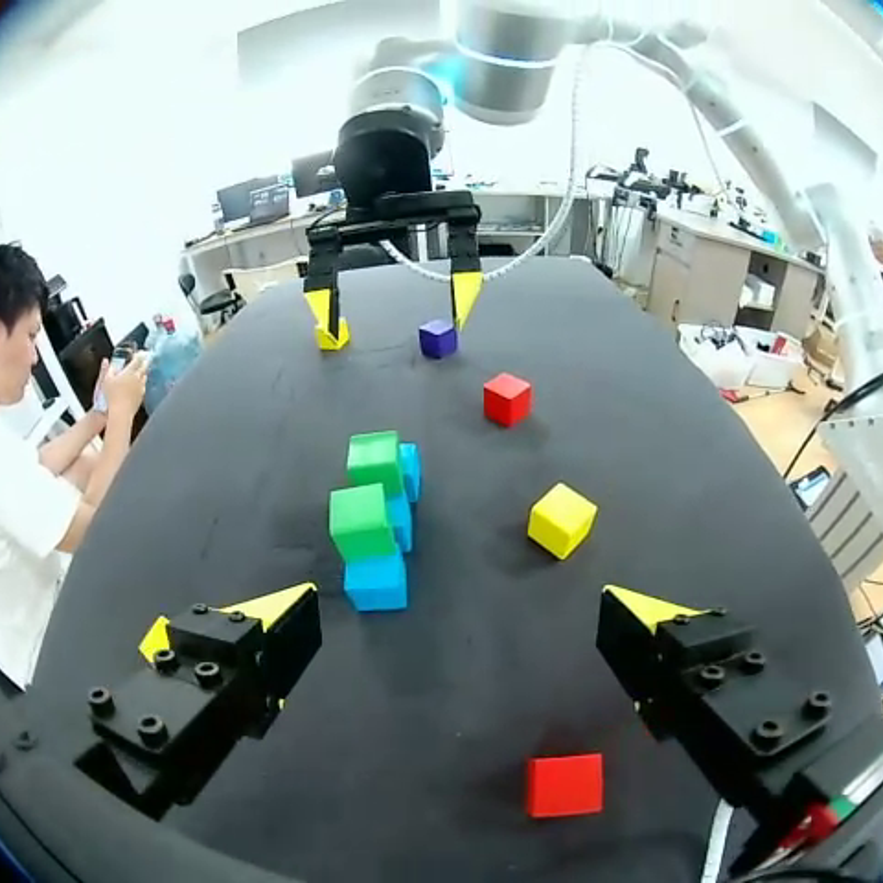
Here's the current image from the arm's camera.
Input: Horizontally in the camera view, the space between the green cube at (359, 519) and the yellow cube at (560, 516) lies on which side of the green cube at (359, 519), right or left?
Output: Right.
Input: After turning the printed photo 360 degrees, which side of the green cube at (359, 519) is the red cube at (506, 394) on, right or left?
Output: Right.
